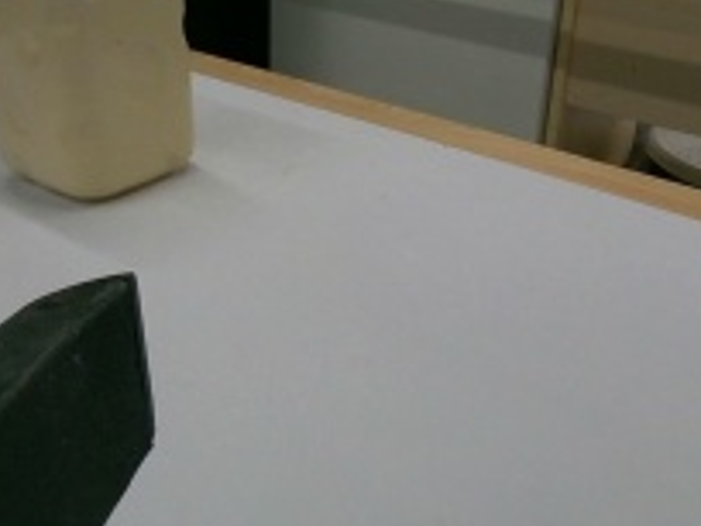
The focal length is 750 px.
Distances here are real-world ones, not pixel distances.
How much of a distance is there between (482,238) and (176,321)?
0.493ft

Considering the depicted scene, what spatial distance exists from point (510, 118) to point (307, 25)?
0.557 m

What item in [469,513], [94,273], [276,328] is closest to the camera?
[469,513]

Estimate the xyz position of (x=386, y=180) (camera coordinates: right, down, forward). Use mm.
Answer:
(22, -47, 423)

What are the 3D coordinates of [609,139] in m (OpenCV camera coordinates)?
(0.652, -0.310, 1.810)

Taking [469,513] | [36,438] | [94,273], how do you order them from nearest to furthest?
[36,438]
[469,513]
[94,273]

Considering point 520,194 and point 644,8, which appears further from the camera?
point 644,8

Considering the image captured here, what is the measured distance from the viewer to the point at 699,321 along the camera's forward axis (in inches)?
11.90

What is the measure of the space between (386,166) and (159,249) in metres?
0.150

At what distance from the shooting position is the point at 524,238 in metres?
0.365

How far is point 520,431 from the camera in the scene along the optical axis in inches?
9.69

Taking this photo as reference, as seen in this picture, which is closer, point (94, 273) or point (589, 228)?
point (94, 273)

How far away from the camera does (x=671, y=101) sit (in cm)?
138.2

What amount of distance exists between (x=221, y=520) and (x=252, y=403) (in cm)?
5.0

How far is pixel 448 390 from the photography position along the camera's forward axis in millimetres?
264

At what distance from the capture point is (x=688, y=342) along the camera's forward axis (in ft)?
0.949

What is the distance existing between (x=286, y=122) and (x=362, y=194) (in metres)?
0.125

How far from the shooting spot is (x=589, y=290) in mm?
322

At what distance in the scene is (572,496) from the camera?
0.220m

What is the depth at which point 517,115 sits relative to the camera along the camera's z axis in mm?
1556

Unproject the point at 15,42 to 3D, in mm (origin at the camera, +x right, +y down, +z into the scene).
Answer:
(-151, -101, 356)

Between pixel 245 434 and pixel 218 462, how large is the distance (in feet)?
0.044

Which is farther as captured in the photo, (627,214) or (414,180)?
(414,180)
